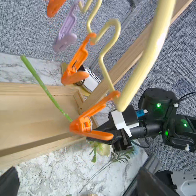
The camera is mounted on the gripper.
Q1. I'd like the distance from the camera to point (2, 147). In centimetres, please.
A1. 28.1 cm.

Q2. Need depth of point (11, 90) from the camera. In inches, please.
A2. 14.6 in.

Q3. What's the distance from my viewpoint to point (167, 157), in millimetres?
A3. 761 mm.

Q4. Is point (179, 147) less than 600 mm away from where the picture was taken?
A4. Yes.

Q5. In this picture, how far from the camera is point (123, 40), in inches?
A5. 34.4 in.

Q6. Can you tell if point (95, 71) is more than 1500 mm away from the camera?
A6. No.

